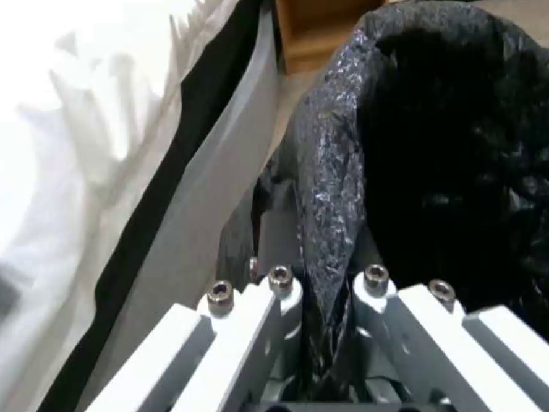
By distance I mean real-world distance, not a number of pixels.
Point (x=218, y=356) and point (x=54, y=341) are 305 mm apart.
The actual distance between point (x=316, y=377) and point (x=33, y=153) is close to 290 mm.
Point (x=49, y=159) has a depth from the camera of 276 mm.
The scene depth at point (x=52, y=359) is 293 mm.
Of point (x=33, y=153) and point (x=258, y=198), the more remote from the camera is point (x=33, y=153).
